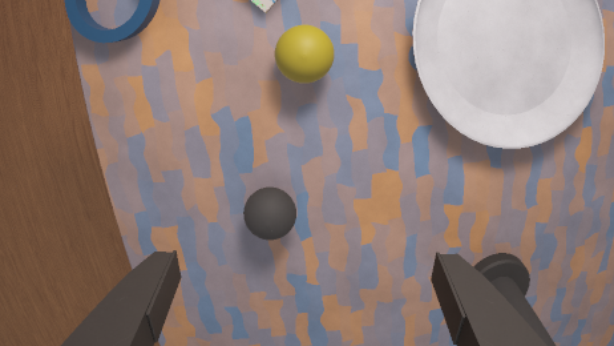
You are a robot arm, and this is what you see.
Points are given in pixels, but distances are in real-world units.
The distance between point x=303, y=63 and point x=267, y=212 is 15.1 cm.
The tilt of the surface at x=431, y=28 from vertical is 65°.
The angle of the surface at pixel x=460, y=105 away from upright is 65°.
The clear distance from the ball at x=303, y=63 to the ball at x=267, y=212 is 11.4 cm.
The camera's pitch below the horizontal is 70°.
